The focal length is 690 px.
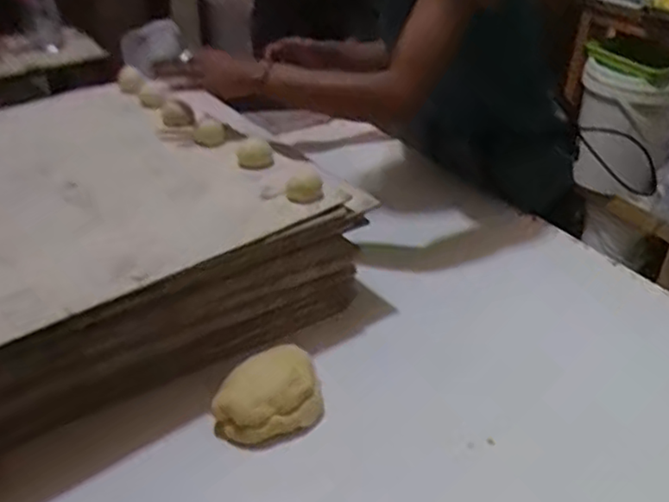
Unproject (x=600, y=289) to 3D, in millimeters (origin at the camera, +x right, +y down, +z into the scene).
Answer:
(434, 64, 1111)

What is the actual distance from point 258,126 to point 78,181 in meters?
0.508

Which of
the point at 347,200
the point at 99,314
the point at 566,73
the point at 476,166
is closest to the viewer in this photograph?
the point at 99,314

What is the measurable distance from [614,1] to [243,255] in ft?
6.104

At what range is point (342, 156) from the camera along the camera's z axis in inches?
63.06

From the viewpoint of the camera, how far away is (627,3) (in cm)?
214.7

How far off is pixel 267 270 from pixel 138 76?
2.103ft

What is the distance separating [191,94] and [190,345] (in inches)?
19.41

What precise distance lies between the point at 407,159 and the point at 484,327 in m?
0.681

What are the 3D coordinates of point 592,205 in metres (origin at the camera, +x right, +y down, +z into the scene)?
(1.017, -0.178, 2.701)

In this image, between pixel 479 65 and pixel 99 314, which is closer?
pixel 99 314

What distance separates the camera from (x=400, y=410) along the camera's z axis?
1.088m

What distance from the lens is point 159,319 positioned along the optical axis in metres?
0.804

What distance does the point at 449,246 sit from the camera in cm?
119.5

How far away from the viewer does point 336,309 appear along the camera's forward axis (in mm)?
1016

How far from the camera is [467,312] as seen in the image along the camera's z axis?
110.6 cm

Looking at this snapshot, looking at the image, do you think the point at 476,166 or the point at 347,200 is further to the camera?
the point at 476,166

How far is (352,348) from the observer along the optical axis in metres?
1.043

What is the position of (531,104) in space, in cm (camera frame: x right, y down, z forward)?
(45.4, -33.7, 159.9)

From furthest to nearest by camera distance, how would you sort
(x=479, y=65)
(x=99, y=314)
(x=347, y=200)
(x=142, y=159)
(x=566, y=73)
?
(x=566, y=73), (x=479, y=65), (x=142, y=159), (x=347, y=200), (x=99, y=314)

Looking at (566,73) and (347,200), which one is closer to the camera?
(347,200)

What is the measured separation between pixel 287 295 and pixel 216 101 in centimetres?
45.7

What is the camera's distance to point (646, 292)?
3.519ft
